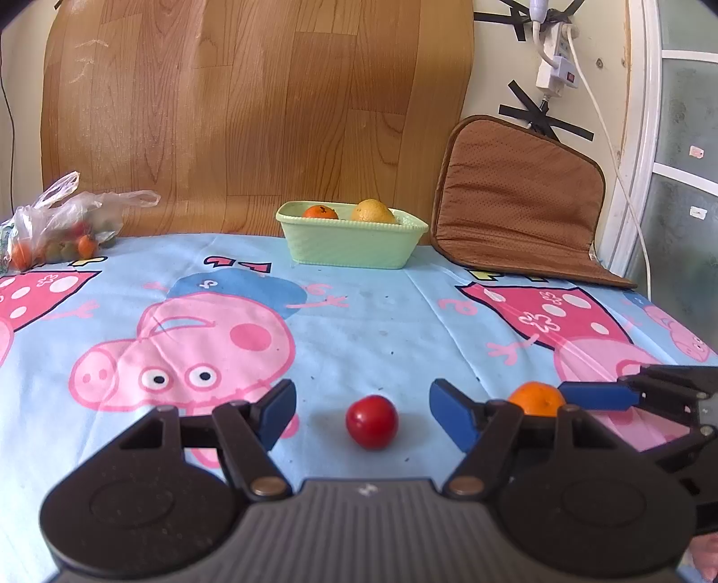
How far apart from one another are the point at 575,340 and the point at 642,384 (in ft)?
0.42

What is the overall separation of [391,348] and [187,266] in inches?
9.39

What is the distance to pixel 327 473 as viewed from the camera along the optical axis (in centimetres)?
13.8

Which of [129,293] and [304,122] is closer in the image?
[129,293]

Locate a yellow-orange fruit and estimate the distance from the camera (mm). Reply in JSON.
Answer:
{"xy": [372, 212], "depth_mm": 436}

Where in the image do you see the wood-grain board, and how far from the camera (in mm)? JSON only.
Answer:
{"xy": [251, 99], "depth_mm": 393}

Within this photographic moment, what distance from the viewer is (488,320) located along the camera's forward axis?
0.28 metres

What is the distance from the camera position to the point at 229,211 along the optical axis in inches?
18.68

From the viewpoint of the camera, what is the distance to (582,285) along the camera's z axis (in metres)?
0.41

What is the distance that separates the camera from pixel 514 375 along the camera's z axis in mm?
215

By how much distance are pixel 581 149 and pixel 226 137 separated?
25.19 inches

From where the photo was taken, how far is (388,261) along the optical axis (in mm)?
373

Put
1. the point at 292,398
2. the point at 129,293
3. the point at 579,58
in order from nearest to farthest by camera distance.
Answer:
the point at 292,398, the point at 129,293, the point at 579,58

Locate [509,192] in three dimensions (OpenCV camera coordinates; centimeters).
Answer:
(24.2, -19.7, 51.0)

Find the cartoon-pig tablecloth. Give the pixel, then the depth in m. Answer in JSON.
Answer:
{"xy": [367, 314], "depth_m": 0.272}

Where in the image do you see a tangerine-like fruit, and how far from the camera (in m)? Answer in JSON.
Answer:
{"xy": [319, 212], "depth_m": 0.344}

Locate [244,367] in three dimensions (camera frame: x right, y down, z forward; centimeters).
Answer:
(-7.6, 3.6, 19.4)

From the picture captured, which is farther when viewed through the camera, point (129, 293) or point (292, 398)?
point (129, 293)

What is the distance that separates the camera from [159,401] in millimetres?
152

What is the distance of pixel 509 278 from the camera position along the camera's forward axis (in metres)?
0.40

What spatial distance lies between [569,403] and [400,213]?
0.36 m
